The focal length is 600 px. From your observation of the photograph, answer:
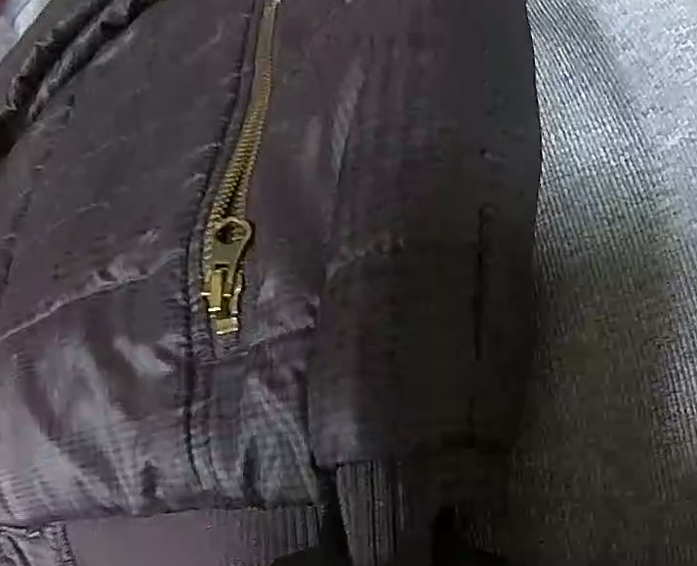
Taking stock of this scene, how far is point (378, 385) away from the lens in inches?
4.00

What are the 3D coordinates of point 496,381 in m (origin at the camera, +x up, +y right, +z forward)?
(-0.018, 0.027, 0.107)

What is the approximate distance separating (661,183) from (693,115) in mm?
22

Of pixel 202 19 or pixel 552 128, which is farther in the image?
pixel 202 19

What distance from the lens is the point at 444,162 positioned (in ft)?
0.39

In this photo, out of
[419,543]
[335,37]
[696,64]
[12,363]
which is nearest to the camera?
[419,543]

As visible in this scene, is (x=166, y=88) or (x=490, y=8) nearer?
(x=490, y=8)

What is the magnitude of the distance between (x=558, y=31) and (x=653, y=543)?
14.1 cm

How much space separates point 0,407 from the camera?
214mm

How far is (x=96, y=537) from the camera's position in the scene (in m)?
0.18

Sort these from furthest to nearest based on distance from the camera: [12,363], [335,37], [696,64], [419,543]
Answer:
[12,363] → [335,37] → [696,64] → [419,543]

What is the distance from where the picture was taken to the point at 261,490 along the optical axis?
0.13 meters

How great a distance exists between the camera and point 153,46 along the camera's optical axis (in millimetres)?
277

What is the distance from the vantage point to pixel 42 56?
0.36 metres

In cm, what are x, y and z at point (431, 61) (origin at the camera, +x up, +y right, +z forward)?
(5.0, 1.8, 12.9)

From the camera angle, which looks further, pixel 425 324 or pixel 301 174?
pixel 301 174

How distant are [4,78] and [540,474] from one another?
465 millimetres

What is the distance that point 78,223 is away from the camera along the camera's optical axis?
0.23 m

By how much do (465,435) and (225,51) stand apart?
0.586 feet

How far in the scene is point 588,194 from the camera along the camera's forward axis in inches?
5.45

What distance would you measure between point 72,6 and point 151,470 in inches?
12.88

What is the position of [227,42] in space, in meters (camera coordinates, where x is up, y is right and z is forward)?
(0.095, -0.047, 0.221)

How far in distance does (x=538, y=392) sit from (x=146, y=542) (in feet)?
0.41
